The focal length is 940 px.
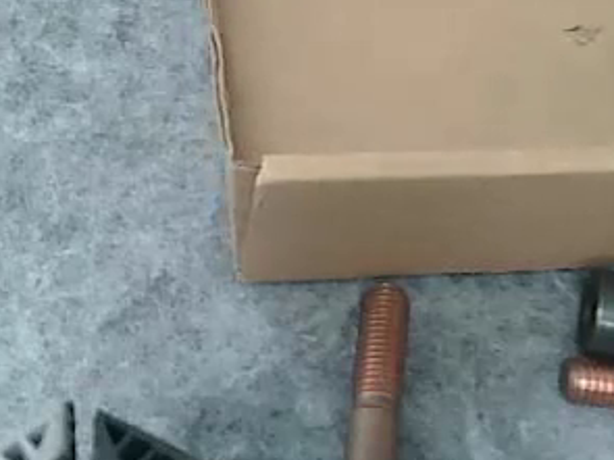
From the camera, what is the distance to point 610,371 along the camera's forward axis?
194 mm

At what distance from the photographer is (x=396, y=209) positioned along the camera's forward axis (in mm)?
176

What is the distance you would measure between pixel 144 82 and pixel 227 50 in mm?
26

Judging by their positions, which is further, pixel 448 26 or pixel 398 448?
pixel 448 26

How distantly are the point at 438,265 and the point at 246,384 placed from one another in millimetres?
46

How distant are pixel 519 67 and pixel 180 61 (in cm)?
8.4

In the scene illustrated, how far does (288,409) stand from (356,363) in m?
0.017

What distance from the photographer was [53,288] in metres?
0.193

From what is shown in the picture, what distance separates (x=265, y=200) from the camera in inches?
6.62

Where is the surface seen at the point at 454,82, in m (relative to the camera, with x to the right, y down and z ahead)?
(0.036, -0.036, 0.243)

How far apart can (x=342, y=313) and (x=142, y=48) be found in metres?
0.083

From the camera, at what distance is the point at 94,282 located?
7.63 inches

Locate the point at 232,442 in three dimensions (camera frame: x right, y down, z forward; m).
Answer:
(-0.014, 0.042, 0.184)

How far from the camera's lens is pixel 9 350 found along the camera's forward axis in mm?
186

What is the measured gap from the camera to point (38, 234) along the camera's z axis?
19.8 cm

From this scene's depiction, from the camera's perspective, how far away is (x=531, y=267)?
0.206 meters

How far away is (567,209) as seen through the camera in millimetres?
183

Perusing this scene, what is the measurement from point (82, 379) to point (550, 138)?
125 millimetres

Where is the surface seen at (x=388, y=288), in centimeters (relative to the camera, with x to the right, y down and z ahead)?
(1.6, 1.2, 19.2)
